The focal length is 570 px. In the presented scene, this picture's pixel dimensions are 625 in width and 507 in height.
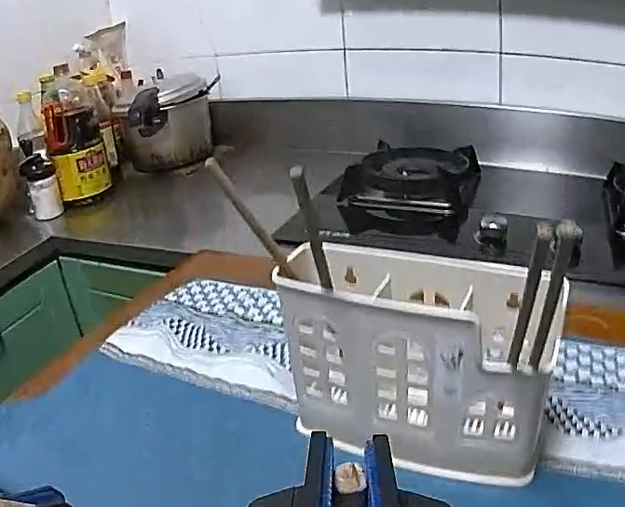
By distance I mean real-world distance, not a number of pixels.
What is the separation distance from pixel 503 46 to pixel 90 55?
37.67 inches

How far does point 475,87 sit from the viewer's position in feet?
3.570

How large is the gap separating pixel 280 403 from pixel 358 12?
35.53 inches

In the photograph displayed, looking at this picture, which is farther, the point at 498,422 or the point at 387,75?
the point at 387,75

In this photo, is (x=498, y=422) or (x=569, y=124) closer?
(x=498, y=422)

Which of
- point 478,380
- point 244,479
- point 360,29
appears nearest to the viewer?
point 478,380

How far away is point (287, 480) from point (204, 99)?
1.007 meters

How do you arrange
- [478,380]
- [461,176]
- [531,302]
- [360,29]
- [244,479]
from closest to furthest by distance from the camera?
[531,302] → [478,380] → [244,479] → [461,176] → [360,29]

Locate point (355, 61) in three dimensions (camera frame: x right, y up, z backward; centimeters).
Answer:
(8.7, 40.9, -117.1)

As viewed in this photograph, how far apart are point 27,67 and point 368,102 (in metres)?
0.784

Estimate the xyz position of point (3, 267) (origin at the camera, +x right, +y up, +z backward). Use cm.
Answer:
(-53.8, -1.4, -89.7)

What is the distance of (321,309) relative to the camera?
1.238 ft

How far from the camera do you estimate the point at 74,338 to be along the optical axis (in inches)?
41.89

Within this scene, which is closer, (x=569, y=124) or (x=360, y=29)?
(x=569, y=124)

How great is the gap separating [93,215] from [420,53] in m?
0.720

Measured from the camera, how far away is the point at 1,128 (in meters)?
0.965

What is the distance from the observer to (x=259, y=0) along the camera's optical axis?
1.195 meters

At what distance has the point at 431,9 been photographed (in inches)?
41.48

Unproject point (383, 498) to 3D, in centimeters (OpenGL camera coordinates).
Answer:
(1.3, -4.4, -9.6)

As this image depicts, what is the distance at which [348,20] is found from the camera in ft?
3.730

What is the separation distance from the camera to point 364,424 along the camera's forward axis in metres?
0.407

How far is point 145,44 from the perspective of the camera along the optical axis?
4.479ft

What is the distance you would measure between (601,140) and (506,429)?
2.745 ft
